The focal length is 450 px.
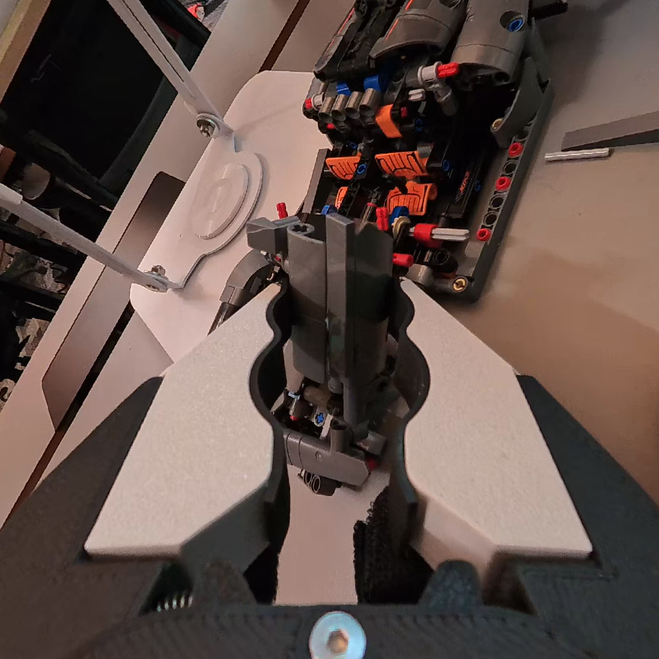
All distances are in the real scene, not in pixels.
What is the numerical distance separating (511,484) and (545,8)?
212 millimetres

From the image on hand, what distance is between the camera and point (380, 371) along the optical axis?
0.467 feet

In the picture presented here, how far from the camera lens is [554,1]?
184 millimetres

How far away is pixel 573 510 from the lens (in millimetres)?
66

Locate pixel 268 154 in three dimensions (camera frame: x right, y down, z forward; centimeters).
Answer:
(-4.3, -12.6, 32.6)

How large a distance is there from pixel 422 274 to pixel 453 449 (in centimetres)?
11.9

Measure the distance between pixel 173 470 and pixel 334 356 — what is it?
6.4 centimetres

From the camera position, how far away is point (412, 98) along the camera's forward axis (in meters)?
0.181

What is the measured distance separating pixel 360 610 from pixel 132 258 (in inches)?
17.22

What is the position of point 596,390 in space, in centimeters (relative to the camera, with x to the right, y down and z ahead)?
(8.9, 2.0, 14.7)

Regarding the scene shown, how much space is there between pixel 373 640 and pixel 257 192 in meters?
0.297

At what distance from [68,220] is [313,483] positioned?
2004 mm

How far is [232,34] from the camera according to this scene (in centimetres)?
45.9

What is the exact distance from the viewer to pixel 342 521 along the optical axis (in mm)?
193

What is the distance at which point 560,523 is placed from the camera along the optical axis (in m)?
0.064

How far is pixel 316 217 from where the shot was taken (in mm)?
125

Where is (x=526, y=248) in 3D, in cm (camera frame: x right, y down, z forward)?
(8.0, -3.3, 18.0)

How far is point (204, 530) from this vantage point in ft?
0.212
